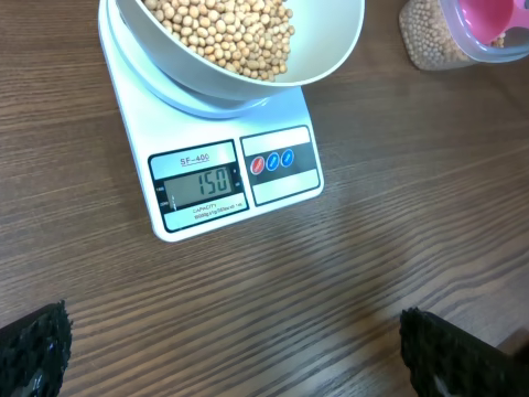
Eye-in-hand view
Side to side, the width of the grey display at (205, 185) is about two centimetres.
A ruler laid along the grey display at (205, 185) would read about five centimetres.
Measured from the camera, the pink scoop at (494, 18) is thirty-eight centimetres away.
